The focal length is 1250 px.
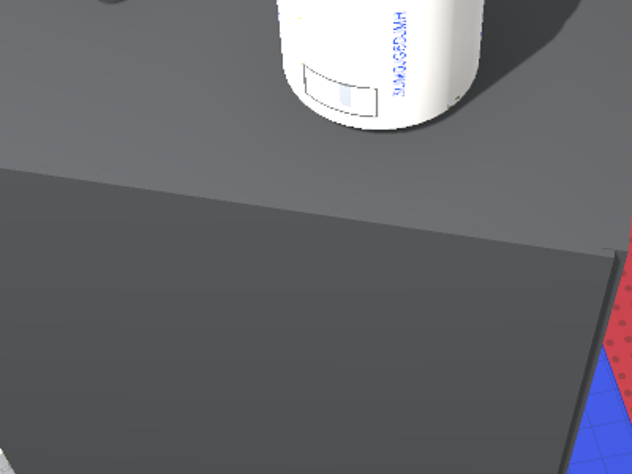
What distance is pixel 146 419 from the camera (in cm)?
69.7

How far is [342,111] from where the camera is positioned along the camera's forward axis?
0.513m

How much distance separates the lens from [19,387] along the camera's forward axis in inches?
27.51

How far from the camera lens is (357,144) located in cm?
52.0

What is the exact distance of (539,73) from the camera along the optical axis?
0.538 m

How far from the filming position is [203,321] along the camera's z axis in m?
0.592

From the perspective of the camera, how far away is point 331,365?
60.0 centimetres

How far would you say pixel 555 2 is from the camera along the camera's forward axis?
0.562 metres
